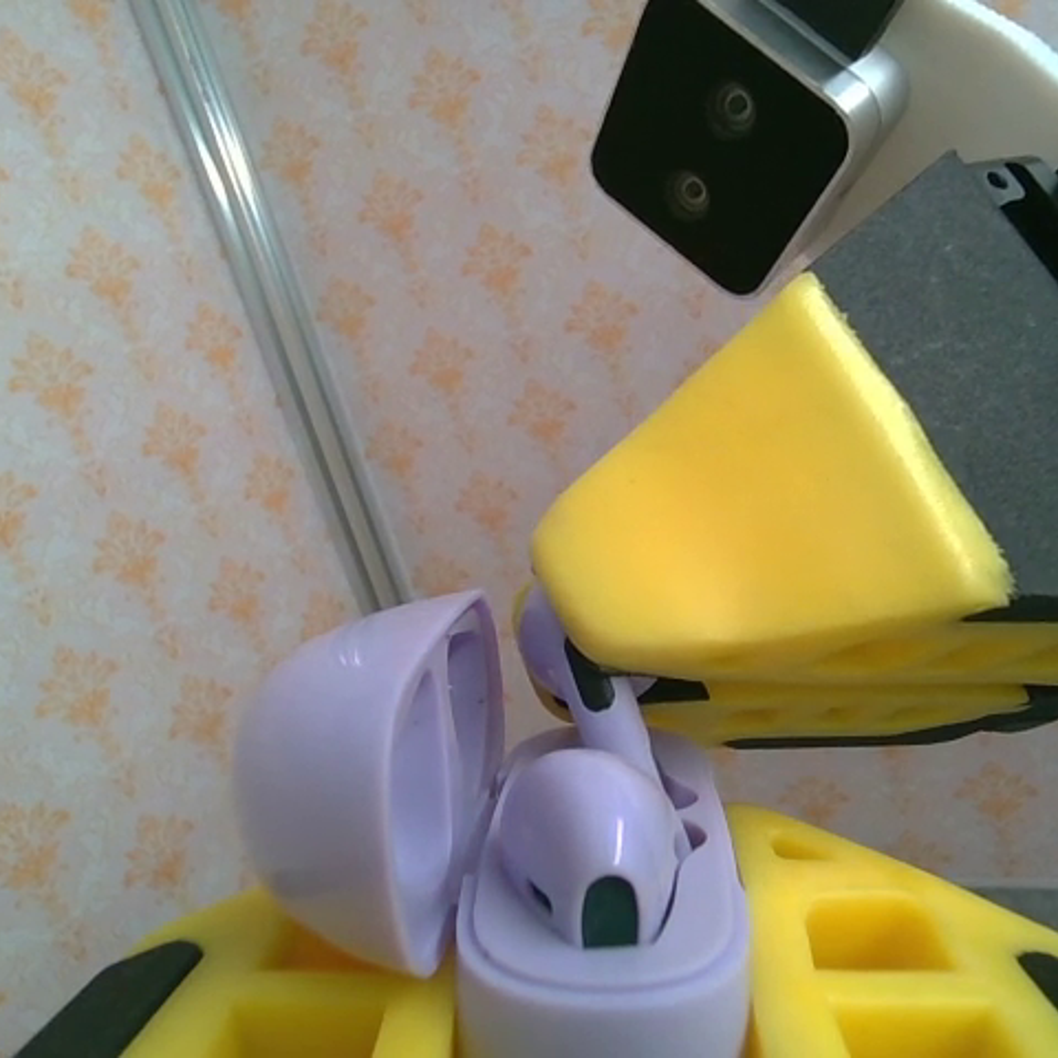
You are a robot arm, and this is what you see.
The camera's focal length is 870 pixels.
Q: Does the lilac earbud located at 587,821 measure less than 3 centimeters from side to side?
A: yes
